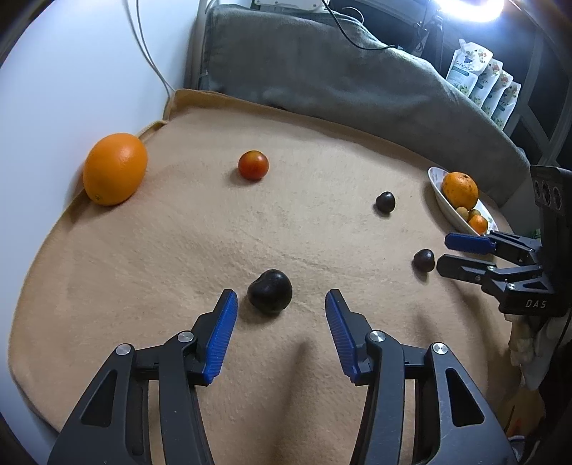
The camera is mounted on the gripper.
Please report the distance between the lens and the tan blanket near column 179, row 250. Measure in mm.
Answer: Estimated at 148 mm.
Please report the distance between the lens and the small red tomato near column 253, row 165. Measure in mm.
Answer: Estimated at 205 mm.
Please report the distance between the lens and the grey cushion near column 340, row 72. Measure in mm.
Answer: Estimated at 260 mm.
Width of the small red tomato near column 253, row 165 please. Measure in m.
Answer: The small red tomato near column 253, row 165: about 0.031 m.
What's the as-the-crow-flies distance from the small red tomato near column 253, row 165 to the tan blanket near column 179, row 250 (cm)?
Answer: approx 10.9 cm
